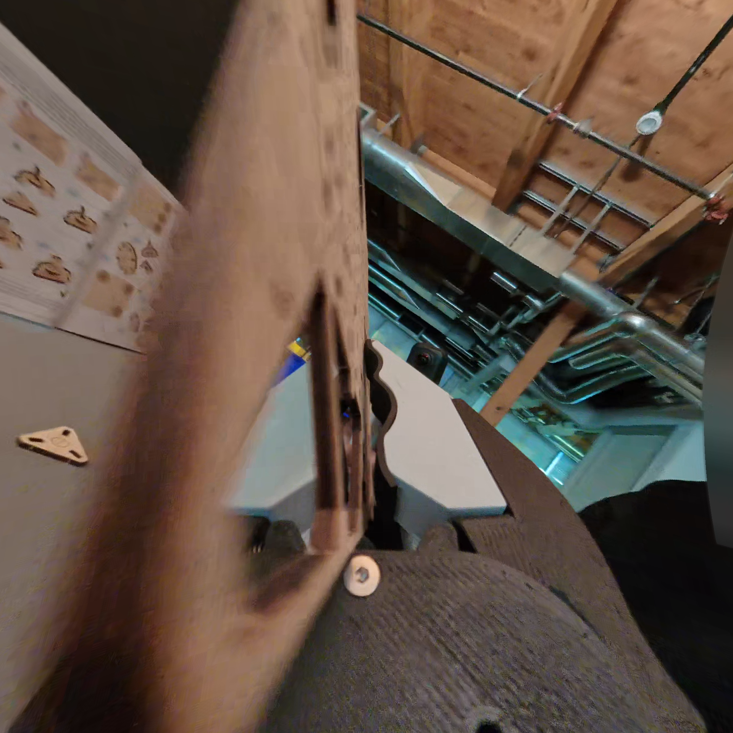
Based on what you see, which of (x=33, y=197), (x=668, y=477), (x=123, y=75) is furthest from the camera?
(x=668, y=477)

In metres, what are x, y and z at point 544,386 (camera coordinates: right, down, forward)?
(2.319, 0.257, 4.013)

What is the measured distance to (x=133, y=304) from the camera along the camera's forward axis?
1.060ft

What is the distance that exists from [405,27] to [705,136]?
2172 millimetres

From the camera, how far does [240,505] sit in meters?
0.064

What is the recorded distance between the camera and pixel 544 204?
118.22 inches

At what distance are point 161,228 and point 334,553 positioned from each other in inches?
15.38

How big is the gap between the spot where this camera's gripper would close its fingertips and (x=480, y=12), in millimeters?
3361

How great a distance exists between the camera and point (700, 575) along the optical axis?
22.9 centimetres

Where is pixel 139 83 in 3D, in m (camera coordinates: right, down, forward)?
(-0.209, -0.260, 0.283)

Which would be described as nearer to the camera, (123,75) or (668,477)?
(123,75)

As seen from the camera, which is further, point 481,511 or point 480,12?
point 480,12

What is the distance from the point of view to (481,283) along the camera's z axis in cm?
437.6

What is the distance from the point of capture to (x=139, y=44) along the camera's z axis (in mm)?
276

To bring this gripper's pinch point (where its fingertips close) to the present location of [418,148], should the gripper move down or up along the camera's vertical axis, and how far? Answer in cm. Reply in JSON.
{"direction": "up", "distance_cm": 243.9}

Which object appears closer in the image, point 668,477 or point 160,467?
point 160,467

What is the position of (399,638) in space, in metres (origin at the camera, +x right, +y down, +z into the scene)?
(0.005, 0.039, 0.044)

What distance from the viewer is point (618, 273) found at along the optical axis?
8.772 feet

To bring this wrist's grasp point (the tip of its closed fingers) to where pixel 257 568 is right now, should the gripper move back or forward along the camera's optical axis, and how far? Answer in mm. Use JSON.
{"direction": "back", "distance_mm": 101}

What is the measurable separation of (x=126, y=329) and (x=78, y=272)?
71 millimetres

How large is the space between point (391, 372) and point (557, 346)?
3407mm

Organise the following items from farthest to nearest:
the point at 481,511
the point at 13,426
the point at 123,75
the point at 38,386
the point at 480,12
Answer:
the point at 480,12
the point at 123,75
the point at 38,386
the point at 13,426
the point at 481,511

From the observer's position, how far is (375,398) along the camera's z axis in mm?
108

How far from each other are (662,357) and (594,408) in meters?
1.938

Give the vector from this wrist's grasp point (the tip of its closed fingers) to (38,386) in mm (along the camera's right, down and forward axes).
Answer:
(-206, 27, 40)

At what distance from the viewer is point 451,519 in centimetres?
6.3

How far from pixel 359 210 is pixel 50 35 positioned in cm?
31.1
